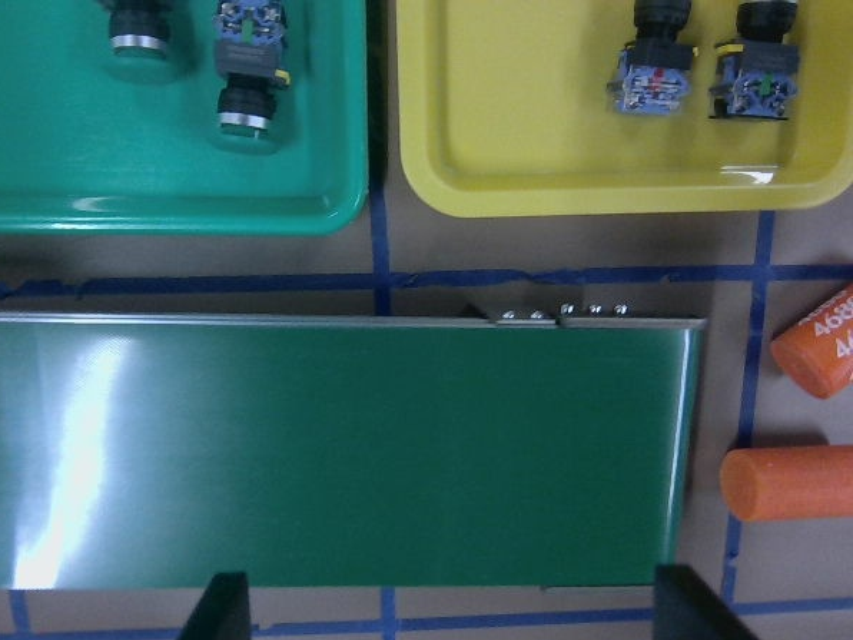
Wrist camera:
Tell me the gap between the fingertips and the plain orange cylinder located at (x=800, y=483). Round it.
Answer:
35 cm
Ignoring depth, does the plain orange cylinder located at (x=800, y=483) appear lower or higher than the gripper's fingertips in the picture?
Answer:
higher
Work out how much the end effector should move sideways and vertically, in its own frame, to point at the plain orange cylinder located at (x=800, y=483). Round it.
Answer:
24 cm to the right, 6 cm down
